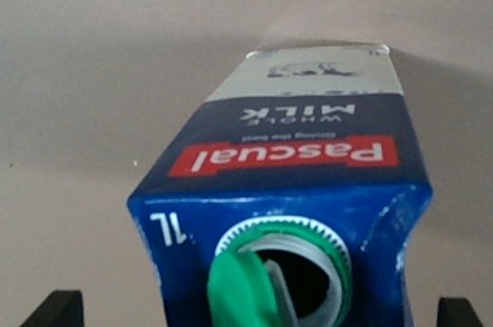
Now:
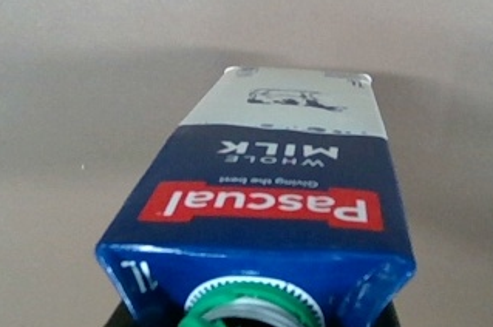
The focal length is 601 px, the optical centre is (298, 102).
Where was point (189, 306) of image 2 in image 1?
moved
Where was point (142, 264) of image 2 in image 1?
moved
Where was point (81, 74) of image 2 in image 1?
[131, 52]
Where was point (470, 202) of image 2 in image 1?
out of view
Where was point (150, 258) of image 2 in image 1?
moved
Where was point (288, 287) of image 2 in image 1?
moved
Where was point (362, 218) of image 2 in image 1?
moved
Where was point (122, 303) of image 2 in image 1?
on the gripper
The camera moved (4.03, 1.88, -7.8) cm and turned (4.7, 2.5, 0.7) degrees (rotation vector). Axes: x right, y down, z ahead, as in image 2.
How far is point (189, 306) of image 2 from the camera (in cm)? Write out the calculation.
Same point in image 1: it moved, so can't triangulate
Estimated depth ≈ 12.8 cm
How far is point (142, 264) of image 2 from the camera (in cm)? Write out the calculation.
Same point in image 1: it moved, so can't triangulate
Estimated depth ≈ 12.6 cm
